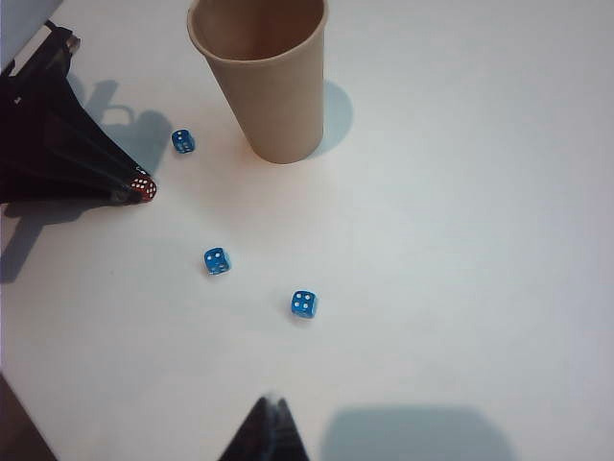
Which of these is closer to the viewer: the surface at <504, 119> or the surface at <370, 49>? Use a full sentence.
Of the surface at <504, 119> and the surface at <370, 49>, the lower depth value goes to the surface at <504, 119>.

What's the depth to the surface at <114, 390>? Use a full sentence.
The surface at <114, 390> has a depth from the camera of 23.4 centimeters.

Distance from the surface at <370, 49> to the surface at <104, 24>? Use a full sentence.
The distance of the surface at <104, 24> from the surface at <370, 49> is about 24.3 centimeters.

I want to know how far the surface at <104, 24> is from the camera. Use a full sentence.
In this image, the depth of the surface at <104, 24> is roughly 39.4 centimeters.

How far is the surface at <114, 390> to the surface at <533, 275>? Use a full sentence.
The distance of the surface at <114, 390> from the surface at <533, 275> is about 23.4 centimeters.

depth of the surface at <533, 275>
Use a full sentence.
The surface at <533, 275> has a depth from the camera of 23.9 centimeters.

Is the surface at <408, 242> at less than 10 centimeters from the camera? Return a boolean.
False

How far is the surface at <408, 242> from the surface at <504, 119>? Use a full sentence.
The estimated distance from the surface at <504, 119> to the surface at <408, 242> is 11.4 centimeters.

